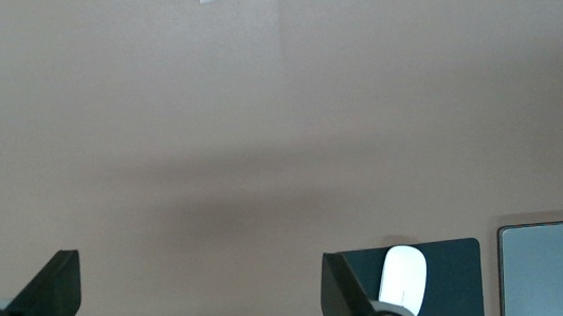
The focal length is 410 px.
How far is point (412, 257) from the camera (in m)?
0.561
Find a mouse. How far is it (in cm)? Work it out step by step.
Position in the image: (404, 274)
Edges: (381, 276), (426, 283)
Size in pixels = √((426 − 381)² + (283 − 276)²) = 46 px
Actual size ≈ 6.2 cm
Distance from the camera = focal length × actual size / size in pixels = 410 × 6.2 / 46 = 55.3 cm
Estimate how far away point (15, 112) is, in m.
0.571
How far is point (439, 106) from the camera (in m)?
0.554
